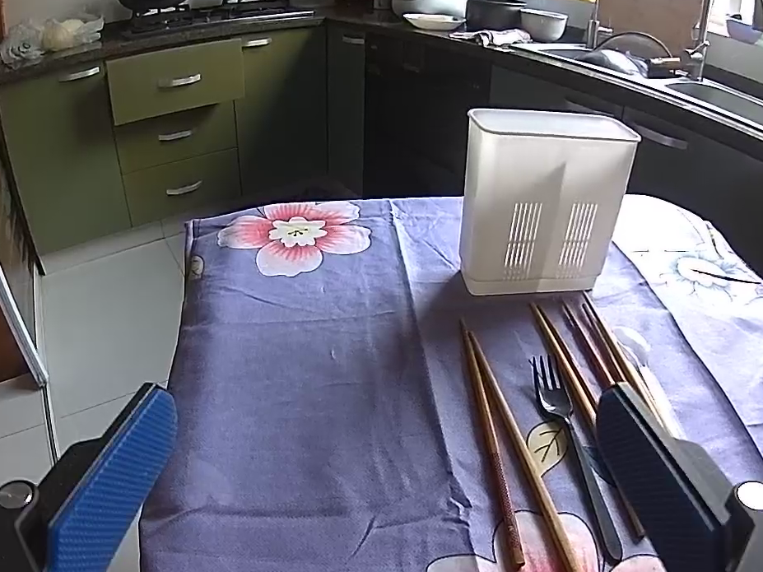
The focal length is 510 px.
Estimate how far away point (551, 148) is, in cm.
37.9
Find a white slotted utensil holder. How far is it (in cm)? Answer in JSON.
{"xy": [546, 202], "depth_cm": 40.6}
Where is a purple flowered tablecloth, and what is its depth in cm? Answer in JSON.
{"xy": [324, 451], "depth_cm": 31.0}
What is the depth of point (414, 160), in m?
1.67
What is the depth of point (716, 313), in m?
0.43
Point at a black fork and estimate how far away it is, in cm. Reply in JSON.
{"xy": [571, 443], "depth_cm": 31.3}
